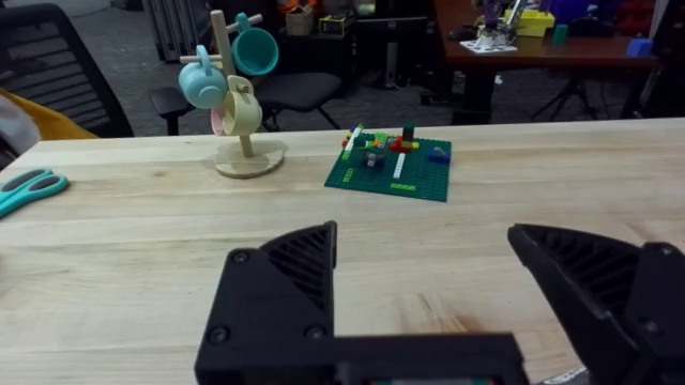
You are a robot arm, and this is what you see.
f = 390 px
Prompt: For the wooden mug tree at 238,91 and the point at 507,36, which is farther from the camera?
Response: the point at 507,36

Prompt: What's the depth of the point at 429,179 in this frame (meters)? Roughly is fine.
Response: about 0.53 meters

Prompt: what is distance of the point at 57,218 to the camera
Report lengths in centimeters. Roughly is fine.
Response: about 49 centimeters

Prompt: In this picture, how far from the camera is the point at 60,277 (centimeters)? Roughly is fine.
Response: about 40 centimeters

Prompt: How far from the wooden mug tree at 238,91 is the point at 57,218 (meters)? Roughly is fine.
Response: about 0.28 meters

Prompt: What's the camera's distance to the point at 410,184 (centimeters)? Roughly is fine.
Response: about 52 centimeters

